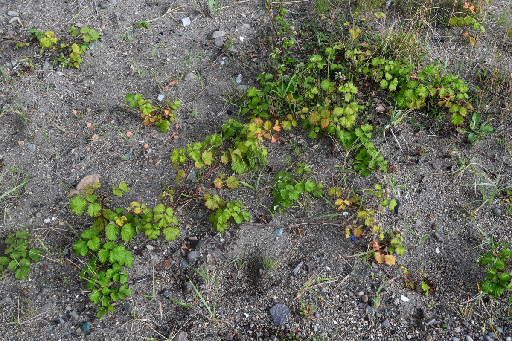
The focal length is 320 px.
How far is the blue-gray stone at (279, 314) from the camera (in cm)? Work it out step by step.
Edge pixels: (280, 303), (280, 325)
Actual span ≈ 13.5 cm
Span in pixels = 325 - 303 = 22 px
Depth = focal length × actual span / span in pixels = 320 × 13.5 / 22 = 196.4 cm
